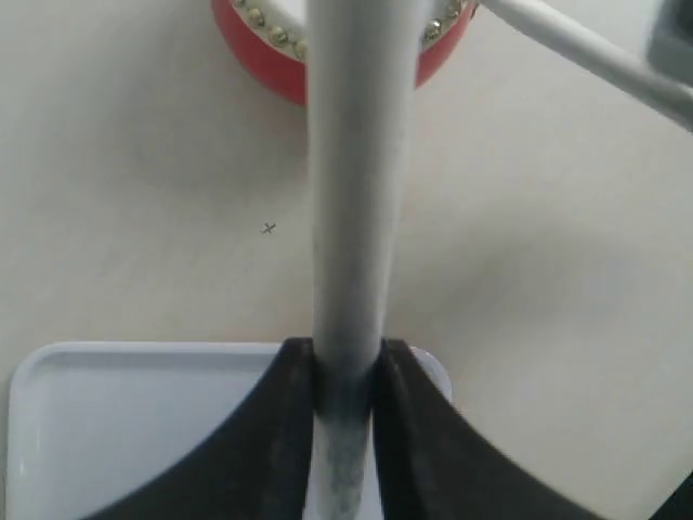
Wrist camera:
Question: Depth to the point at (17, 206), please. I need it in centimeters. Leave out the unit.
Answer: 31.6

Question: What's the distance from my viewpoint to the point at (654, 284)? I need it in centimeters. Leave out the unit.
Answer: 34.9

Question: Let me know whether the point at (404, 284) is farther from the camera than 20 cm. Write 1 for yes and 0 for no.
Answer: 1

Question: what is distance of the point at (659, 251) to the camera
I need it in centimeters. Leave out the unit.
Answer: 34.8

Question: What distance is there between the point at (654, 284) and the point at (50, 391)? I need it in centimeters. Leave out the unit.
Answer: 38.0

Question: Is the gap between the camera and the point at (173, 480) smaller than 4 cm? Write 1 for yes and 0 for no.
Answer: 0

